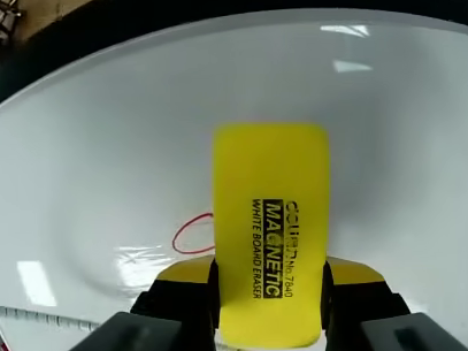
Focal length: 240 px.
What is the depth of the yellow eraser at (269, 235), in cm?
9.3
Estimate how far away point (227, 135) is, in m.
0.093
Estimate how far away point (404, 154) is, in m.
0.173
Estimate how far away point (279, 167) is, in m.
0.091
